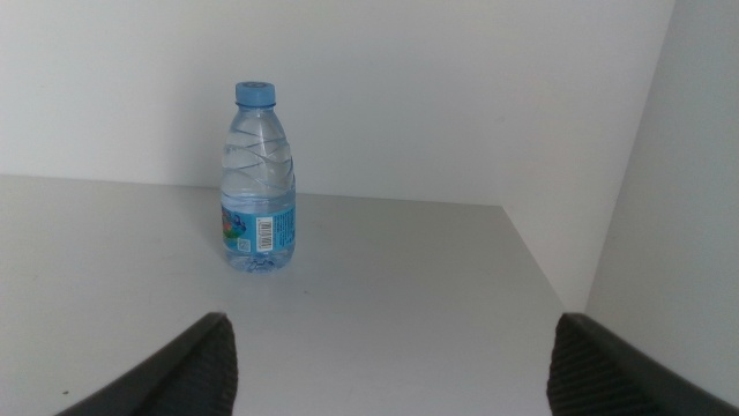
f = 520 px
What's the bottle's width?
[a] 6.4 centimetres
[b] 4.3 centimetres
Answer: [a]
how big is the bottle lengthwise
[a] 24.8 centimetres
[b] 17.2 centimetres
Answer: [b]
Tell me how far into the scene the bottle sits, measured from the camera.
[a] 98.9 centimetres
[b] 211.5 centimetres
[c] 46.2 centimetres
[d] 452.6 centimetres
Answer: [c]
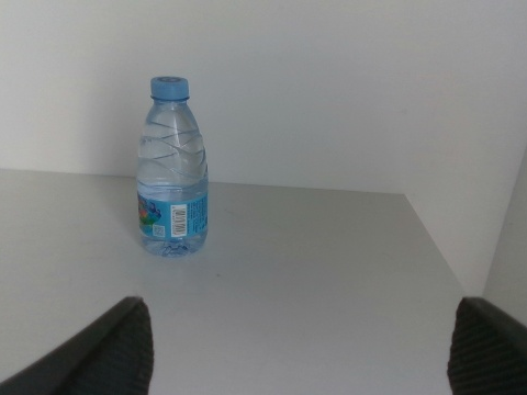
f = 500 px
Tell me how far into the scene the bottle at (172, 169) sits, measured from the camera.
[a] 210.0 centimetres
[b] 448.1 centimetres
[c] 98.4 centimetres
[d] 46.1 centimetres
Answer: [d]
